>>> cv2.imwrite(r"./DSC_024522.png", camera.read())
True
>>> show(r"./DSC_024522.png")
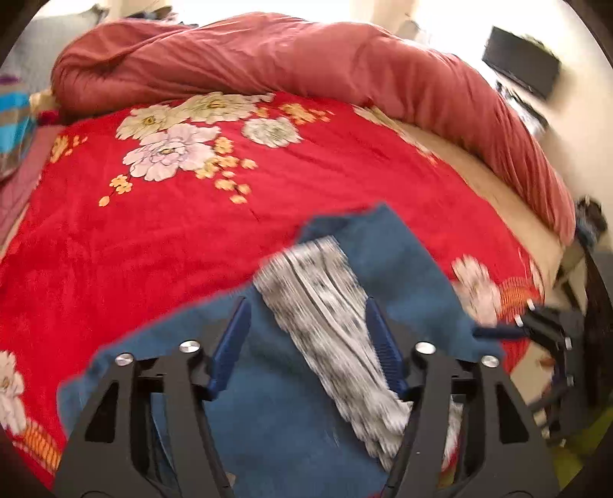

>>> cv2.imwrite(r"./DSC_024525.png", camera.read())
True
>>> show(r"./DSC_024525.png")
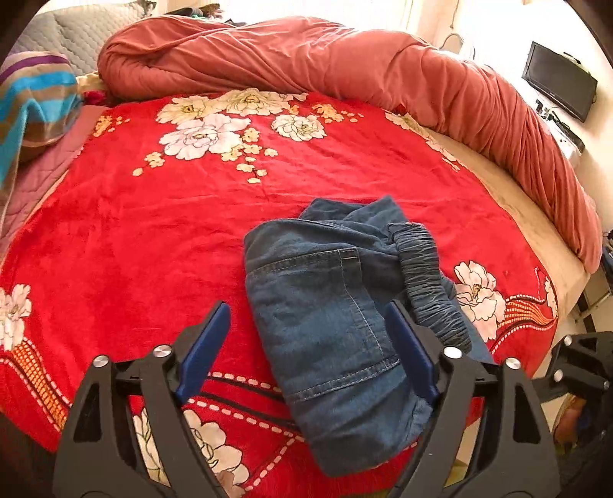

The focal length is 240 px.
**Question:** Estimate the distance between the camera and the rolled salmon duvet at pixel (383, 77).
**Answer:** Approx. 52.3 centimetres.

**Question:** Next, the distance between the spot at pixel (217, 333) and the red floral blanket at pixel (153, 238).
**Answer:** Approx. 17.0 centimetres.

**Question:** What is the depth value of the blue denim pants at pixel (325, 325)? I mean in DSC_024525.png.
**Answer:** Approx. 14.5 centimetres.

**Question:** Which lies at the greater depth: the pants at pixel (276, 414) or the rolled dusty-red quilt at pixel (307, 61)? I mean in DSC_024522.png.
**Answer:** The rolled dusty-red quilt.

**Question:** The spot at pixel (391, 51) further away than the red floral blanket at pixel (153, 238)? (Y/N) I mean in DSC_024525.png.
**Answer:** Y.

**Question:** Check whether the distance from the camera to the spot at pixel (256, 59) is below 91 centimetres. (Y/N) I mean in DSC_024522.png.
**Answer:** Y.

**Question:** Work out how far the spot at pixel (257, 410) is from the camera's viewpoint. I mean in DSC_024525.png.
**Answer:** Approx. 12.9 centimetres.

